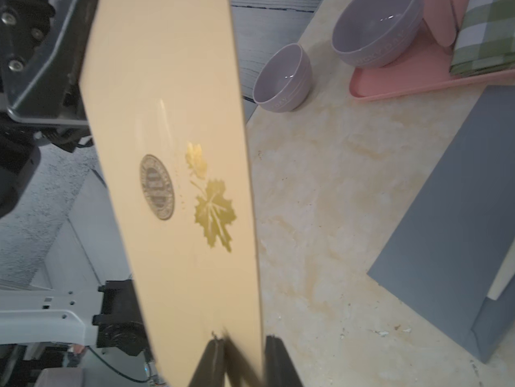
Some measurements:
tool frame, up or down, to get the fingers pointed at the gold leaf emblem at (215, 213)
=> Up
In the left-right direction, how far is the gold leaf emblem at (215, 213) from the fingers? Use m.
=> 0.010 m left
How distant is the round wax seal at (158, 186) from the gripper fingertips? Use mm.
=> Around 65 mm
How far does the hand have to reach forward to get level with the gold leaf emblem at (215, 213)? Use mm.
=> Around 10 mm
